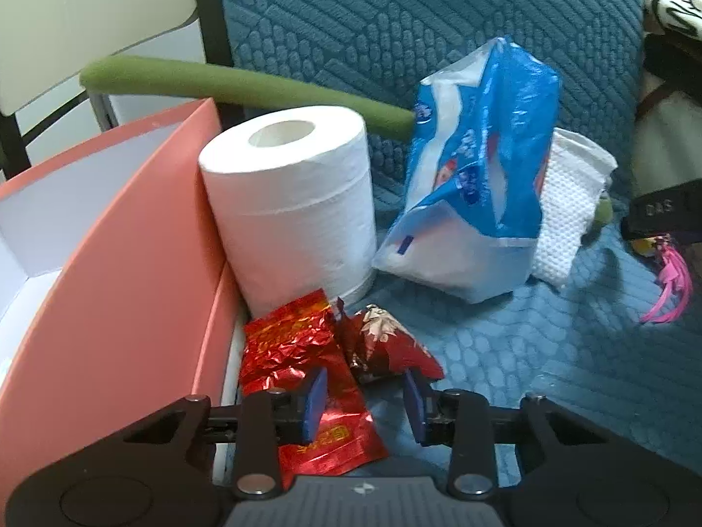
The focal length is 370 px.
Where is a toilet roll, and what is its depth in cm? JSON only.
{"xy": [286, 179], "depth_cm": 15.8}
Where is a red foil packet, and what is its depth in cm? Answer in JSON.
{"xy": [294, 338], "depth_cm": 17.3}
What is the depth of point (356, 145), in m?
0.171
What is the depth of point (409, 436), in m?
0.164
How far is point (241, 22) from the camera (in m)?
0.197
